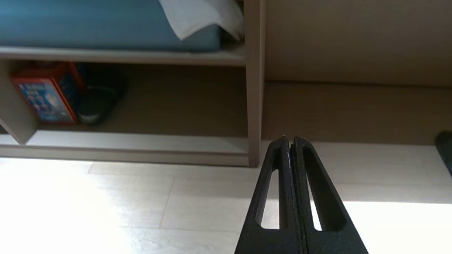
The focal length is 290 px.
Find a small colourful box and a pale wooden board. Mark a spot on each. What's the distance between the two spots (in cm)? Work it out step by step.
Small colourful box: pixel (46, 84), depth ≈ 90.6 cm
Pale wooden board: pixel (329, 112), depth ≈ 120.3 cm
Gap across the image ≈ 97.5 cm
Depth gap = 120.3 - 90.6 = 29.7 cm
Total distance = sqrt(gap across the image^2 + depth gap^2) = sqrt(97.5^2 + 29.7^2) = 101.9 cm
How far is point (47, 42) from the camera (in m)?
0.696
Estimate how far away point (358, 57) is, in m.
1.232
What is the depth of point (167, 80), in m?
1.212
